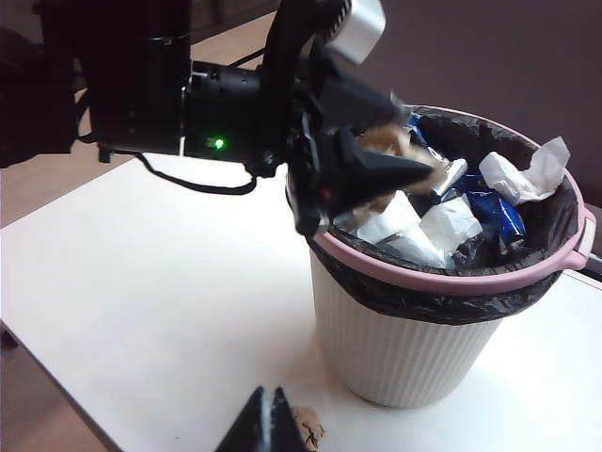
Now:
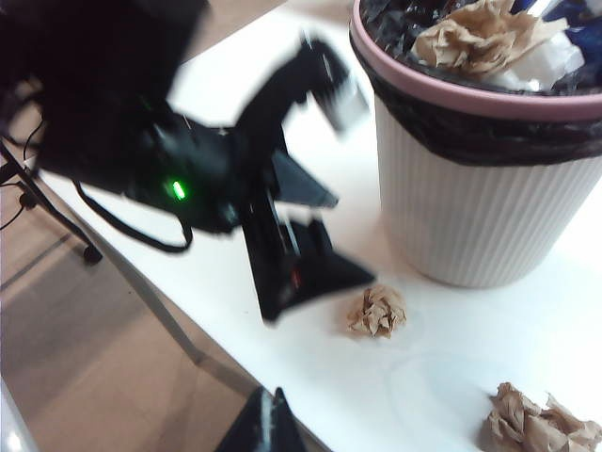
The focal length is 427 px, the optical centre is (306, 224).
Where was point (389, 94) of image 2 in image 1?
[319, 250]
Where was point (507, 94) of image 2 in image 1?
[415, 270]
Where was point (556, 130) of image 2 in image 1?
[456, 303]
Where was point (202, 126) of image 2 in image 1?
moved
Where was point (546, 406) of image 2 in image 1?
out of view
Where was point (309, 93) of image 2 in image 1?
moved
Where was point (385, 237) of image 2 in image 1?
[319, 352]
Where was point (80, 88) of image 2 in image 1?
moved
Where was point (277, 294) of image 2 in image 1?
moved
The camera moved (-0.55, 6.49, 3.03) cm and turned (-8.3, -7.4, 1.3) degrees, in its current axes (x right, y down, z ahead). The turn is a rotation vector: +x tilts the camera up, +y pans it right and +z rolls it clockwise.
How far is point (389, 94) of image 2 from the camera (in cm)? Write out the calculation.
Same point in image 1: (319, 250)
Lens distortion: small
With the camera's turn undone = (319, 250) rotated by (8.3, 7.4, -1.3) degrees = (375, 187)
Shift in y = 187 − 94 = 93 px
Pixels from centre = 187 − 224 = -37 px
Depth = (focal length × move down − pixels from centre × move ahead) ÷ shift = (427 × 6.49 − (-37) × 3.03) ÷ 93 = (2771.23 − (-112.11)) ÷ 93 = 2883.34 ÷ 93 = 31.0 cm
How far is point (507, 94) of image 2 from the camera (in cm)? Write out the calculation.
Same point in image 1: (415, 270)
Lens distortion: small
With the camera's turn undone = (415, 270) rotated by (8.3, 7.4, -1.3) degrees = (476, 205)
Shift in y = 205 − 94 = 111 px
Pixels from centre = 205 − 224 = -19 px
Depth = (focal length × move down − pixels from centre × move ahead) ÷ shift = (427 × 6.49 − (-19) × 3.03) ÷ 111 = (2771.23 − (-57.57)) ÷ 111 = 2828.8 ÷ 111 = 25.5 cm
